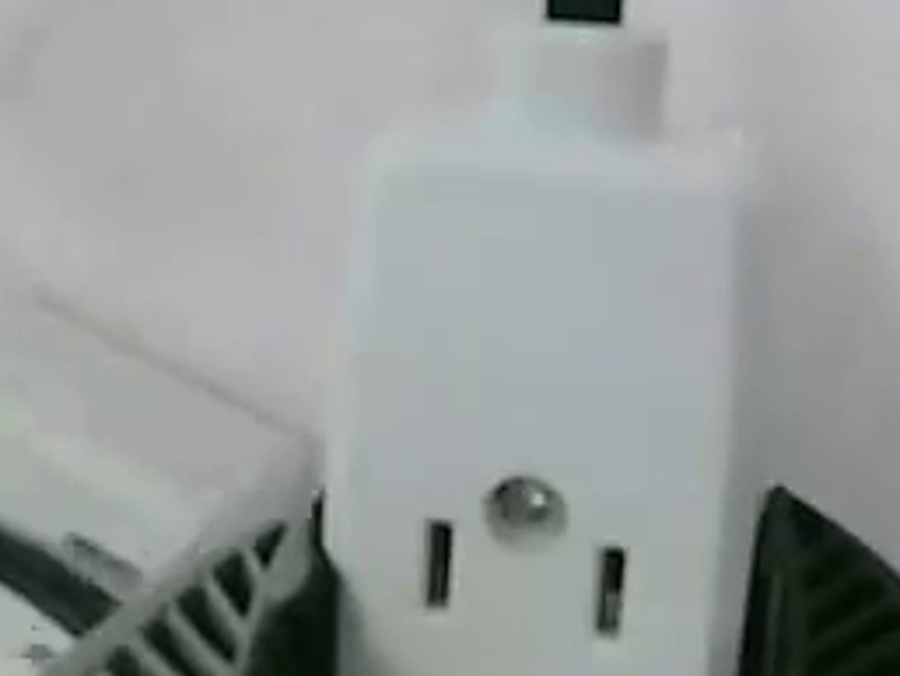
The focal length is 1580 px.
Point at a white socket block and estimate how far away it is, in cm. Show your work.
Location: (537, 474)
Edge pixels: (330, 439), (744, 439)
Apparent size = 744 - 330 = 414 px
Real size ≈ 2.8 cm
Depth = focal length × real size / apparent size = 1580 × 2.8 / 414 = 10.7 cm
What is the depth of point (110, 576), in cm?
13.3
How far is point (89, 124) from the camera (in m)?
0.144
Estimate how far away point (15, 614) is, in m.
0.136
